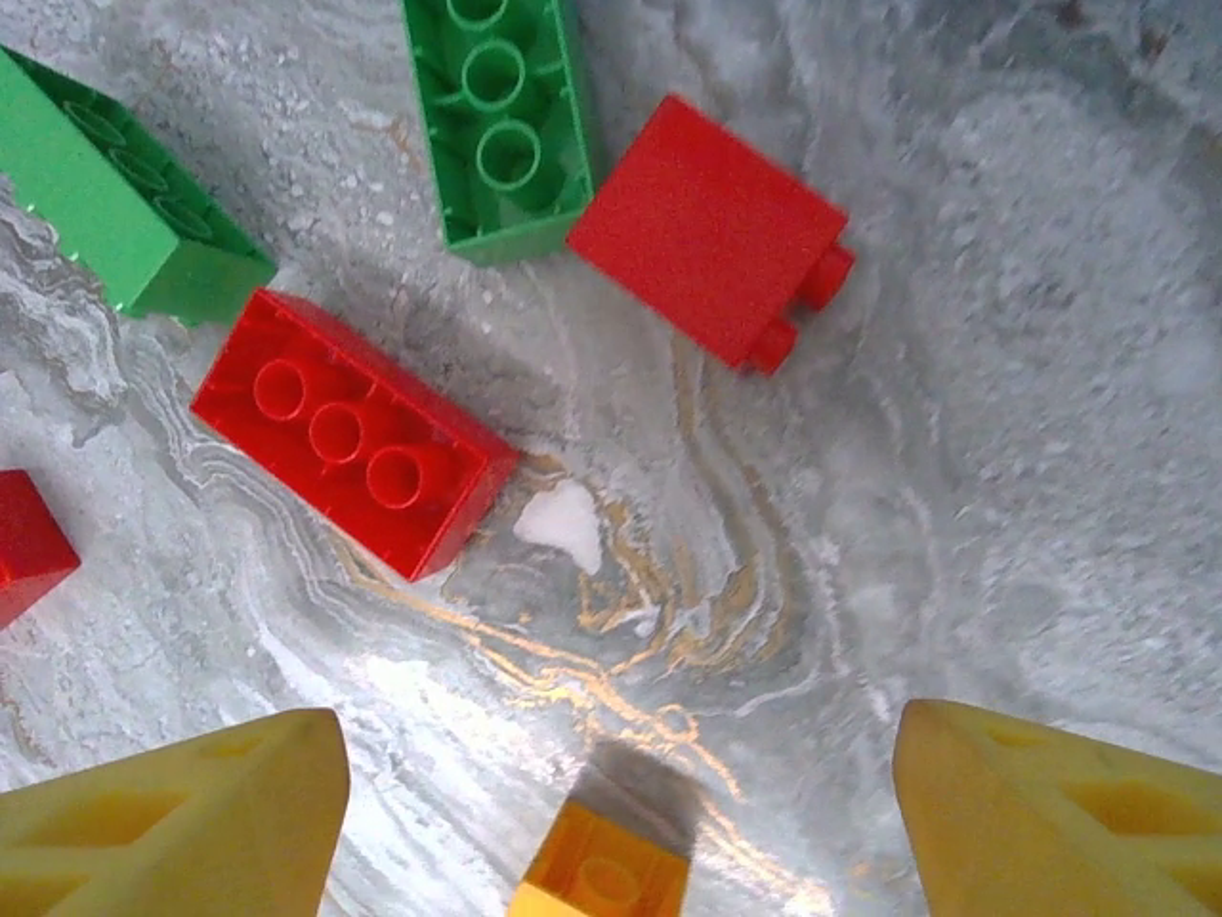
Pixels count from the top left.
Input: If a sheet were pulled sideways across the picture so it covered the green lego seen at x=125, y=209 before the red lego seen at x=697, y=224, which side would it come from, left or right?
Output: left
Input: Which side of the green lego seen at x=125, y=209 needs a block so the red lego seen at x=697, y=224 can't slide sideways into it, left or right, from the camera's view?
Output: right
